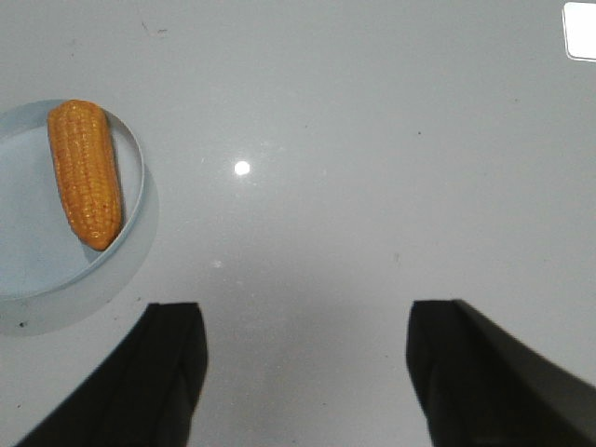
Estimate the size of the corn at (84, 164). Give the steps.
Actual size: about 13.0 cm
Opposite edges: (73, 99), (99, 250)
Size in pixels = sqrt((99 - 73)^2 + (250 - 99)^2) = 153 px
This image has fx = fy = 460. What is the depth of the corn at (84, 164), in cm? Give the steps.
Depth = focal length * actual size / size in pixels = 460 * 13.0 / 153 = 39.1 cm
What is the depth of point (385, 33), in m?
0.458
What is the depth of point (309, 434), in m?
0.309
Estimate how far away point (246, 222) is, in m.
0.376
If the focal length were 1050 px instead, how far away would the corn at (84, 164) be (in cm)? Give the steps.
Depth = focal length * actual size / size in pixels = 1050 * 13.0 / 153 = 89.2 cm
